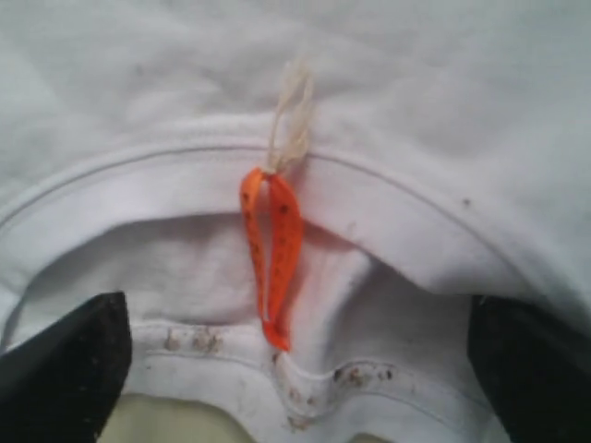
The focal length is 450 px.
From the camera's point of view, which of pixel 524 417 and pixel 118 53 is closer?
pixel 524 417

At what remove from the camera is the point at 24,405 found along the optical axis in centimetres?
7.7

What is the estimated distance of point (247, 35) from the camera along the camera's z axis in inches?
4.53

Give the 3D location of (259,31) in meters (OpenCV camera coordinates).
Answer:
(-0.009, -0.043, 0.115)

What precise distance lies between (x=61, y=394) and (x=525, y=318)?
3.73 inches

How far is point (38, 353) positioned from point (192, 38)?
80 mm

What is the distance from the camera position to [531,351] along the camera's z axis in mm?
92

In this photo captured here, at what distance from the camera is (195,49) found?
11.7 centimetres

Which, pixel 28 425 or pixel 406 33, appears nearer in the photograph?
pixel 28 425

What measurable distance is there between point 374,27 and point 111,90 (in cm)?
7.0

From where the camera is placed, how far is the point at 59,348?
89mm

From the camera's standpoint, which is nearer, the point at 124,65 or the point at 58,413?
the point at 58,413

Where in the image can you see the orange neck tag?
[272, 258]

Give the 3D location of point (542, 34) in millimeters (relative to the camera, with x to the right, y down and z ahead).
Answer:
(58, -39, 108)

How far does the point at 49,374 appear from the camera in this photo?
0.279ft

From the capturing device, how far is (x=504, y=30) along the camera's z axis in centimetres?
10.9

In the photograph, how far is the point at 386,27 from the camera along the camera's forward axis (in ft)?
0.366
